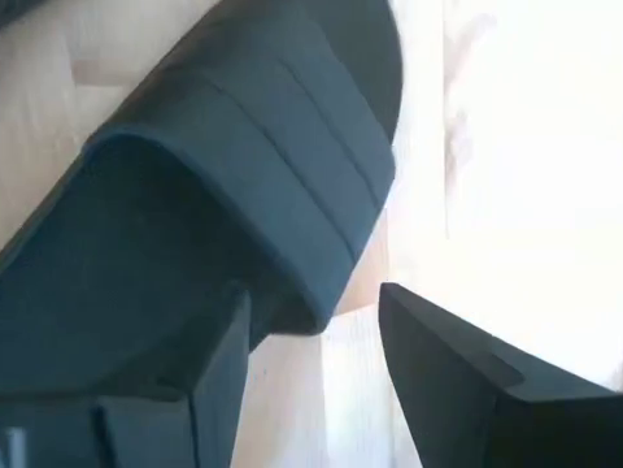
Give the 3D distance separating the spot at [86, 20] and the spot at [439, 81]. 17.9 centimetres
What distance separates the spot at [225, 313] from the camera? 8.2 centimetres
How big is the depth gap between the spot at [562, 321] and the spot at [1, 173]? 21.2 centimetres
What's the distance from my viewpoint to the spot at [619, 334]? 40.3 centimetres
